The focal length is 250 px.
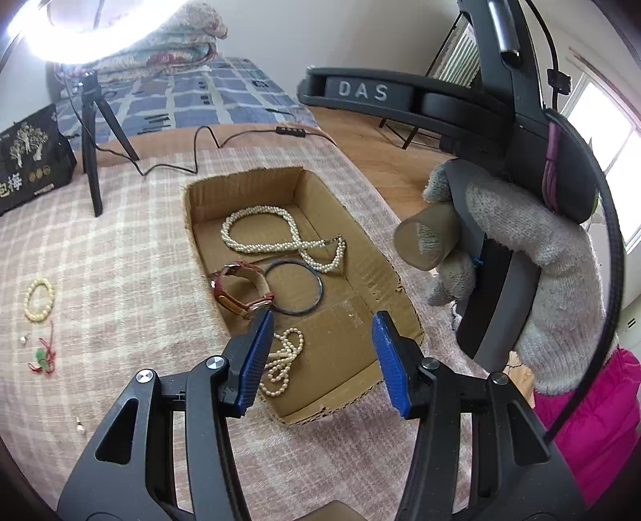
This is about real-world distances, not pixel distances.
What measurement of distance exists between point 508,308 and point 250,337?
0.119 meters

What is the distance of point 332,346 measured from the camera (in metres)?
0.239

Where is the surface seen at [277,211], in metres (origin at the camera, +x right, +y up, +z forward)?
(-0.057, 0.055, 0.315)

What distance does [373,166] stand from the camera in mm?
1243

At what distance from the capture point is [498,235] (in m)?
0.074

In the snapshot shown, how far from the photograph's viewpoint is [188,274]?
0.783ft

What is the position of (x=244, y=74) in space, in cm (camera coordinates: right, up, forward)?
(-32.7, 75.6, 81.1)

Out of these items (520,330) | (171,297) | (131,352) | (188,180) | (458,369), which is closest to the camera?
(520,330)

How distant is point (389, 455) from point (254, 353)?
22.0 centimetres

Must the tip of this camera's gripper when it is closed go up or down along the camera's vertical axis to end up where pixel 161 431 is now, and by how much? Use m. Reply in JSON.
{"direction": "down", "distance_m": 0.020}

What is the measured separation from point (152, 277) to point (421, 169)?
161.5 cm

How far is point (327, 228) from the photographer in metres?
0.311

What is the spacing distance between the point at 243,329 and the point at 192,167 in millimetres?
273

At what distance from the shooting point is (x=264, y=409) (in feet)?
0.607

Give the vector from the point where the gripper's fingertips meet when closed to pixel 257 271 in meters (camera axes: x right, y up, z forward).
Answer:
(-0.065, 0.016, 0.115)

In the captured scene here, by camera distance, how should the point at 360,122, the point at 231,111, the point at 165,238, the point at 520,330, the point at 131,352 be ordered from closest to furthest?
1. the point at 520,330
2. the point at 131,352
3. the point at 165,238
4. the point at 231,111
5. the point at 360,122

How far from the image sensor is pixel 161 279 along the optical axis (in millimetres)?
223

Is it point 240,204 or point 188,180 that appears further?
point 188,180

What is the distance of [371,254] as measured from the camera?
0.269 metres

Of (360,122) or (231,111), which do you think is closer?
(231,111)

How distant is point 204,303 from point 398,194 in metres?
1.105

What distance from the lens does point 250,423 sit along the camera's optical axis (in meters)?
0.173

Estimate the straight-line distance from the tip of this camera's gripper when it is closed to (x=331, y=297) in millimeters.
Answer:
147

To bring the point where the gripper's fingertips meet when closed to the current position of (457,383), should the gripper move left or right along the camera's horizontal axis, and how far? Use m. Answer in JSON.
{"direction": "right", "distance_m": 0.044}

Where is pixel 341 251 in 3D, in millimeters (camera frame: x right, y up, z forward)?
(23, 2, 289)

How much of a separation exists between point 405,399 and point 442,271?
0.242ft

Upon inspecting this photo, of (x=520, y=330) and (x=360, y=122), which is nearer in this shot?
(x=520, y=330)
